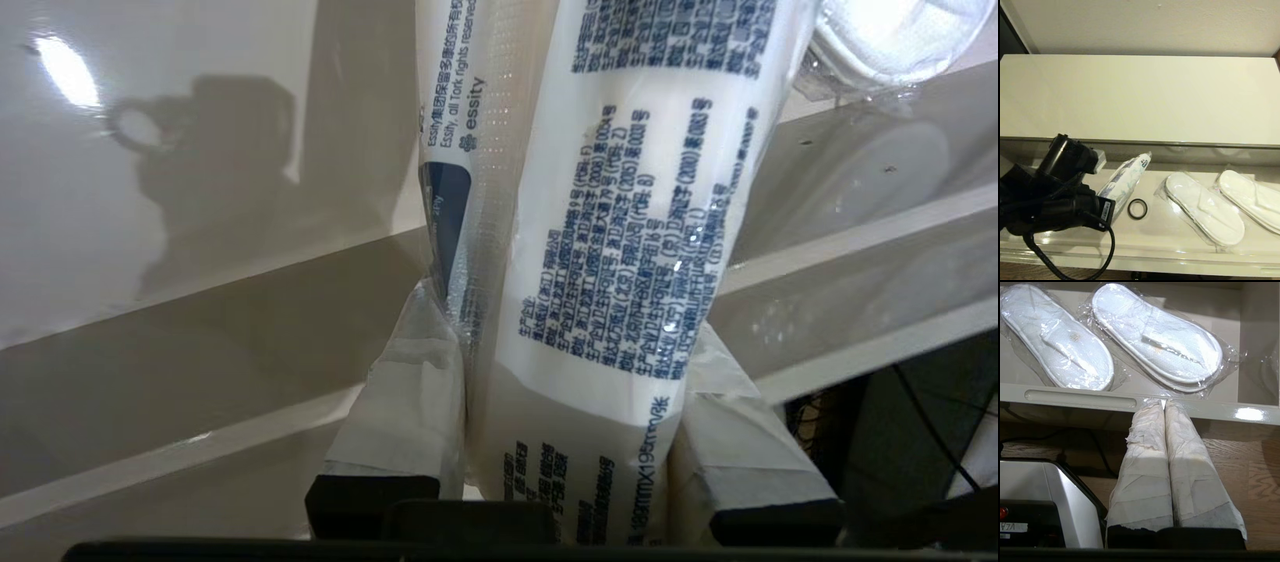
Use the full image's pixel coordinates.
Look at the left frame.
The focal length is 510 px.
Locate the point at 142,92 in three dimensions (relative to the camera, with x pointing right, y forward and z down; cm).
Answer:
(-20.1, 28.6, -11.0)

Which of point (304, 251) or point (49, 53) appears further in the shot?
point (304, 251)

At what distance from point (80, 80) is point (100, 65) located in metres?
0.014

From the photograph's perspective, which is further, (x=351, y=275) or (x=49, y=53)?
(x=351, y=275)

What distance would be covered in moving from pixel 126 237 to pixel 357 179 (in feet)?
0.485

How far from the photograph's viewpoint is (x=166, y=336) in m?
0.351

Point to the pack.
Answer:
[615,234]

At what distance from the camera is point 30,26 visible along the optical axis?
261 mm

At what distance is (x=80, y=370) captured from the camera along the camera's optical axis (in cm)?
34.7

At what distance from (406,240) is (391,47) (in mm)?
126

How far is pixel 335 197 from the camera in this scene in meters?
0.343

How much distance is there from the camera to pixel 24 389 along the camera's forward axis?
345mm

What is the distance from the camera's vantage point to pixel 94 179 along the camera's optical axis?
0.299 m

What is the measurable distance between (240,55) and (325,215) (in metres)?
0.105

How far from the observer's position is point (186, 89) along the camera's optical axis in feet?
0.955

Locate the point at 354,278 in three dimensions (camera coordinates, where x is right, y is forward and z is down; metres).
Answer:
(-0.103, 0.364, -0.007)

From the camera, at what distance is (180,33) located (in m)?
0.279
